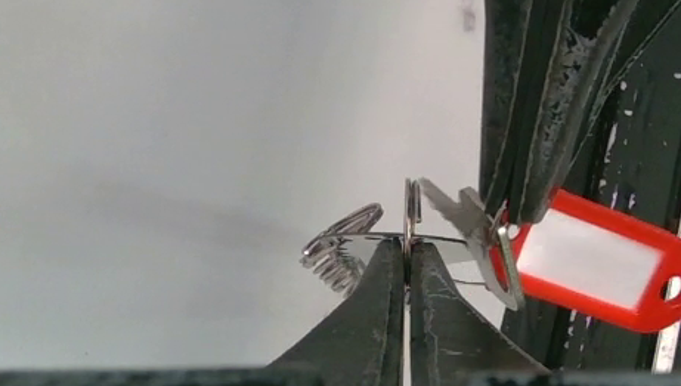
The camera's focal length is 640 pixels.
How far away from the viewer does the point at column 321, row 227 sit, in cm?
The distance from the camera to the point at column 321, row 227 is 38.4cm.

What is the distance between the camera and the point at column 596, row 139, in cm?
Measured from the camera, the point at column 596, row 139 is 36.2cm away.

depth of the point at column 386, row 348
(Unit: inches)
Looking through the camera, the point at column 386, row 348 is about 3.4in away.

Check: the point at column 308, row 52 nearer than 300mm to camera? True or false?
False

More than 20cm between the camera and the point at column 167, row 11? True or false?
True

